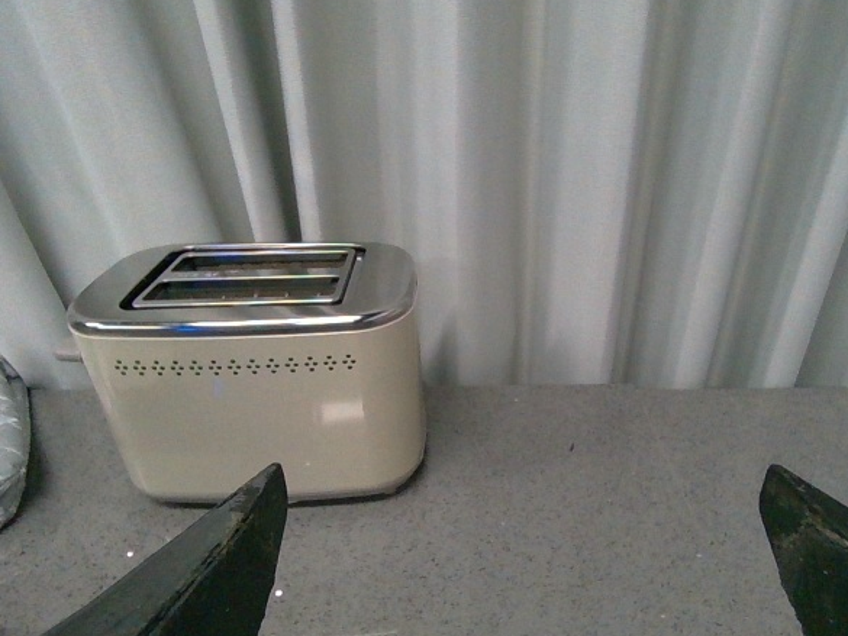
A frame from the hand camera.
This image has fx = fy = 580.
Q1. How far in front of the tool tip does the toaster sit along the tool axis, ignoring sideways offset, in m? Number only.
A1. 0.267

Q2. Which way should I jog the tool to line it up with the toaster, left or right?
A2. left

